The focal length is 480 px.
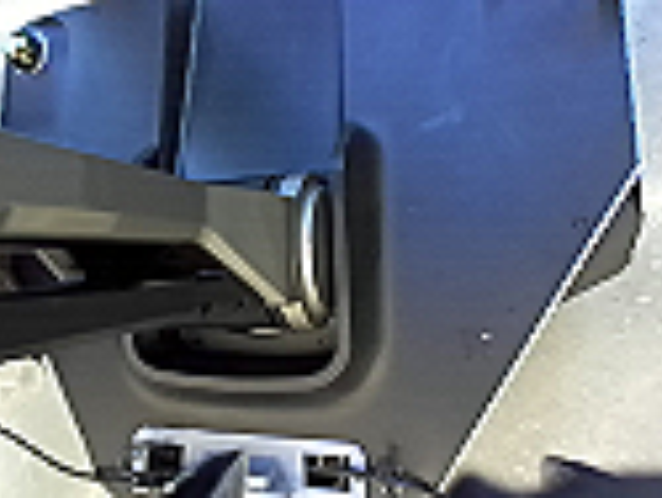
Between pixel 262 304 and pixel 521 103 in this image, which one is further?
pixel 521 103

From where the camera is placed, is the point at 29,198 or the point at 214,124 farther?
the point at 214,124

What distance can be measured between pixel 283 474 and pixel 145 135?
14.11 inches

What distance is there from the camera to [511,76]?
38.8cm

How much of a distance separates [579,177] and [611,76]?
0.08 metres

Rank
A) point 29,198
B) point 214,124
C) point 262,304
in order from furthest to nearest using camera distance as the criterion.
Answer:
point 214,124, point 262,304, point 29,198

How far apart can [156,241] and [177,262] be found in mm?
36

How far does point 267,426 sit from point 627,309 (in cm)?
47.8

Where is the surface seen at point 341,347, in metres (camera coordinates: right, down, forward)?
(0.008, 0.075, 0.367)

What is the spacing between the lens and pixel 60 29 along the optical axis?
55.0 centimetres

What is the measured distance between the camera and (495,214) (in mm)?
376

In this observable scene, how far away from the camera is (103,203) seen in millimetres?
199

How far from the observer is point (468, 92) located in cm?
39.5

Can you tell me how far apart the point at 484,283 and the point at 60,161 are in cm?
29.7

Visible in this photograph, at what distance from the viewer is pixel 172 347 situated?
1.571ft

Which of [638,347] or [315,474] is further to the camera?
[638,347]

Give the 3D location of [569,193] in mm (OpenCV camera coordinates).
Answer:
(182, -43, 364)

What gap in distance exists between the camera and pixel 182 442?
444mm

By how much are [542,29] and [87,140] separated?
46.1cm

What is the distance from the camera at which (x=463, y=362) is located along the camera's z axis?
367 mm

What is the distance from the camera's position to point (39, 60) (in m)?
0.55

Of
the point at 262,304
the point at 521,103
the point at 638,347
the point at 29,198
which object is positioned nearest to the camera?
the point at 29,198

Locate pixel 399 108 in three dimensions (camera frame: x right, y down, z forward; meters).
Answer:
(0.059, -0.120, 0.408)
